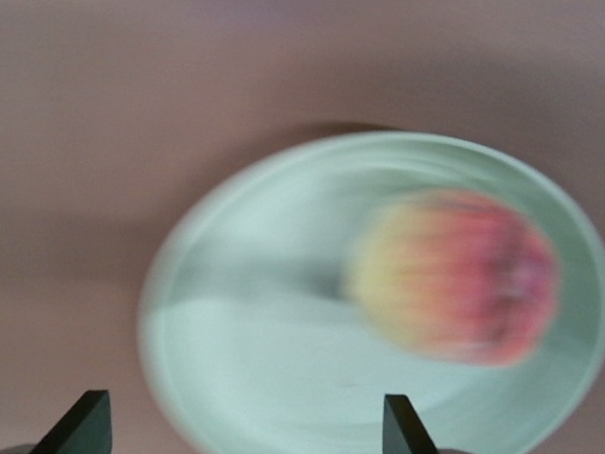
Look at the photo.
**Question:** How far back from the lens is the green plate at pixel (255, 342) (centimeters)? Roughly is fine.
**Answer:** I'd estimate 25 cm.

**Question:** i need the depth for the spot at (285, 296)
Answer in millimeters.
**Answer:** It's 244 mm away.

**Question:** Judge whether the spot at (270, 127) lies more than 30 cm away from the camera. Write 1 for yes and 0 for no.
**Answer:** 0

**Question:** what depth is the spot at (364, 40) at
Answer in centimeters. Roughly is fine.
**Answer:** The depth is 20 cm.

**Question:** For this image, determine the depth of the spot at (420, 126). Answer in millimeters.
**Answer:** About 217 mm.

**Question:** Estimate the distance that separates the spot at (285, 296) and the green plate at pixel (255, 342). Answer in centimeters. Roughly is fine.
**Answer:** 3 cm or so.

